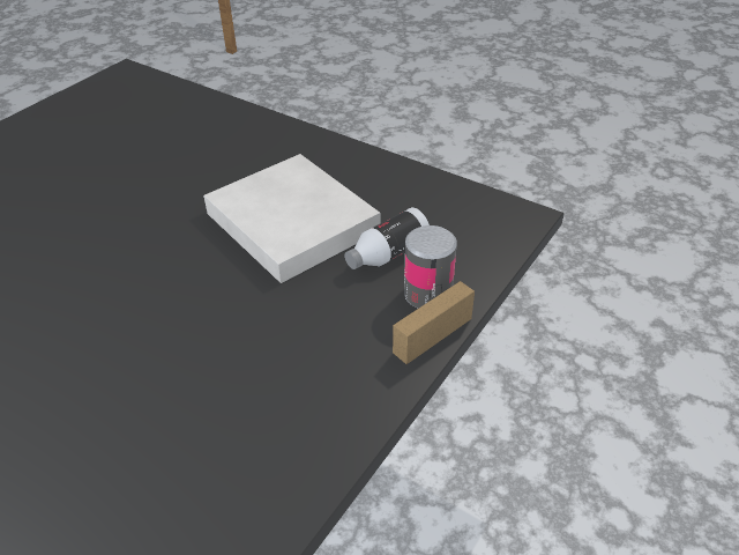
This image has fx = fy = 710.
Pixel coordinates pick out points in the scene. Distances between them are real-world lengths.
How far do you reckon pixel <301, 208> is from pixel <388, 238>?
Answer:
17.3 cm.
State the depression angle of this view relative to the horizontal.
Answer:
43°.
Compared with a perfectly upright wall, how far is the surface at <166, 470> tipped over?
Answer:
90°.
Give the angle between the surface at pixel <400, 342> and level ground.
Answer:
90°.
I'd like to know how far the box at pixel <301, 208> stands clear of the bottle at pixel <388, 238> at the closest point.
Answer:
2.4 cm.
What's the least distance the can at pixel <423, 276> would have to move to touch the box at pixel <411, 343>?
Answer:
1.5 cm.
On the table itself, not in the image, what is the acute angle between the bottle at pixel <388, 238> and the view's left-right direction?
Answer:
39°.
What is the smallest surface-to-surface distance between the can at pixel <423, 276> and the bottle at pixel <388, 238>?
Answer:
4.5 cm.
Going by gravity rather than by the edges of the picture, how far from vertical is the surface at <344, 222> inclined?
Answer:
89°.
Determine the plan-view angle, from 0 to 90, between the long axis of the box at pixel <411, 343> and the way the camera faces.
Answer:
50°.
